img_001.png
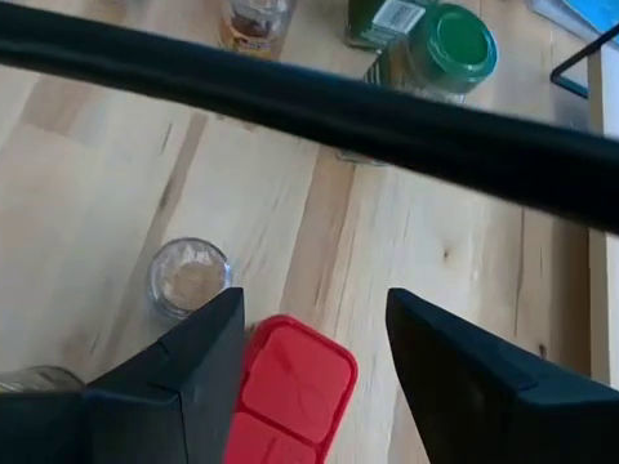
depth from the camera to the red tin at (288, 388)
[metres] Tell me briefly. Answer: Approximately 0.161 m.
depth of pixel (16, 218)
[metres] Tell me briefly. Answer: 0.213 m, roughly.
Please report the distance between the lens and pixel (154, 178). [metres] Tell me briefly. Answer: It's about 0.246 m away.
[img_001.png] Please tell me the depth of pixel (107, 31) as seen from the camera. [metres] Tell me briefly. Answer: 0.050 m or so.
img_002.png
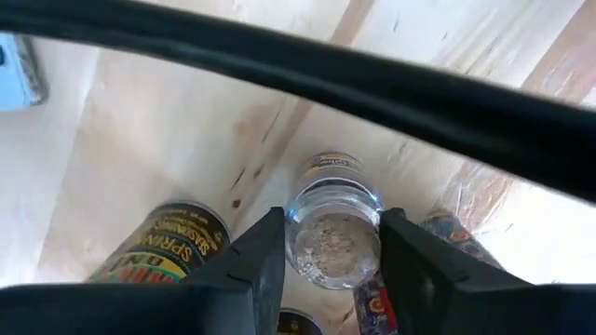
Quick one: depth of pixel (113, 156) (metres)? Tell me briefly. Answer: 0.153 m from the camera.
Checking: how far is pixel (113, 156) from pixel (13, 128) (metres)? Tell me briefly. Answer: That's roughly 0.050 m.
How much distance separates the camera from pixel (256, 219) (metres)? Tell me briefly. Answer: Around 0.162 m.
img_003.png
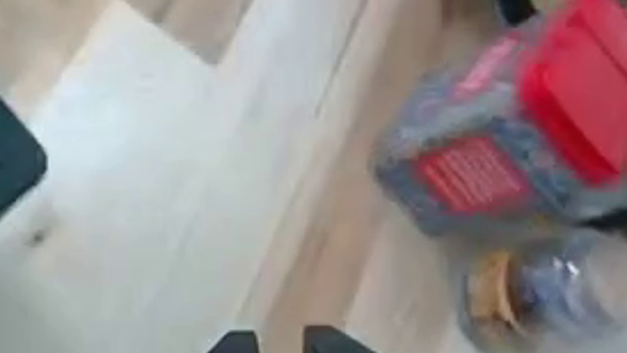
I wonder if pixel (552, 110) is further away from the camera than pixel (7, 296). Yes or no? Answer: Yes.
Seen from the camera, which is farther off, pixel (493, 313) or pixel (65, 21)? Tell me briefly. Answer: Pixel (493, 313) is deeper.
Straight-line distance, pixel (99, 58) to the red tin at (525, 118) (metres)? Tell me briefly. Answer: That's roughly 0.139 m.
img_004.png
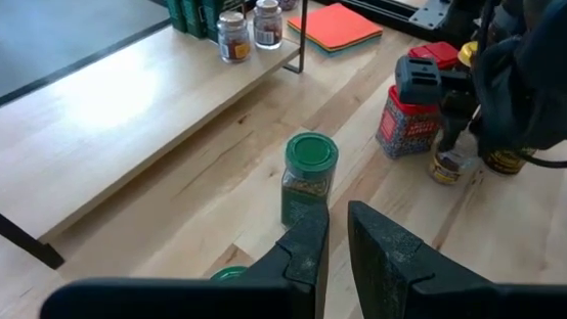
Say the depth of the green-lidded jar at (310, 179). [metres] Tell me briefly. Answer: About 0.277 m from the camera.
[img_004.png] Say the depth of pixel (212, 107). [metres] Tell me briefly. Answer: I'd estimate 0.404 m.
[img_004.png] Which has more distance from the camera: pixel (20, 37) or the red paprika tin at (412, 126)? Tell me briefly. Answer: That's pixel (20, 37).
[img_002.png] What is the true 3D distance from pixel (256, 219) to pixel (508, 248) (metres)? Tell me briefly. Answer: Looks like 0.141 m.
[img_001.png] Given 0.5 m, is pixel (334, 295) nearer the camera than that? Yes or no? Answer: Yes.
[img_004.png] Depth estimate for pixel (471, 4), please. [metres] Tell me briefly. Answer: Somewhere near 0.527 m.
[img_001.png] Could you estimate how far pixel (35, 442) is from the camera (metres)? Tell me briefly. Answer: About 0.033 m from the camera.
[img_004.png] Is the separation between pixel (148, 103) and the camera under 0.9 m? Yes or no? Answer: Yes.
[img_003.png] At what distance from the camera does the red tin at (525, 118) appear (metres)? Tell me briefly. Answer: 0.248 m or so.
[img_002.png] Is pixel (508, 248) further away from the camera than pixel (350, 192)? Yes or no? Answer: Yes.
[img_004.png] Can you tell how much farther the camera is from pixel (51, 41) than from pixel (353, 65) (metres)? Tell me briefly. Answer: 1.654 m behind.
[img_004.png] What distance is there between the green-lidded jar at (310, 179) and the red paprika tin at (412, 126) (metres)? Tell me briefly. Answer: My estimate is 0.167 m.
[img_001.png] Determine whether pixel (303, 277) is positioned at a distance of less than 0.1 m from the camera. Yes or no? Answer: No.
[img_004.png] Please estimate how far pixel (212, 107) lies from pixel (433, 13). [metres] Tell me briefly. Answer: approx 0.482 m
